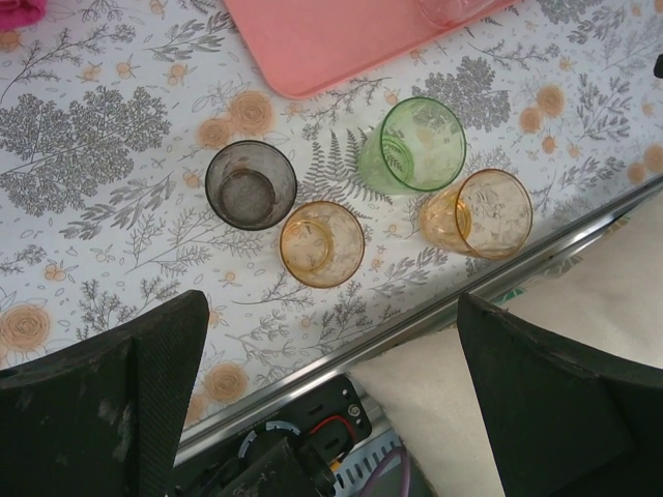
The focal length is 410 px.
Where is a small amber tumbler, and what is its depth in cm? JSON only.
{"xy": [480, 217], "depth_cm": 46.5}
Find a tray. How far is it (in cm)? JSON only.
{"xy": [309, 46], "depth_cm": 41.6}
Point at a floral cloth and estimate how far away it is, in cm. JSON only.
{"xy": [125, 92], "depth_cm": 37.4}
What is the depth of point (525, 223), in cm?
37.8
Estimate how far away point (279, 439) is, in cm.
36.7
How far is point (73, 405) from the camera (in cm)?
6.7
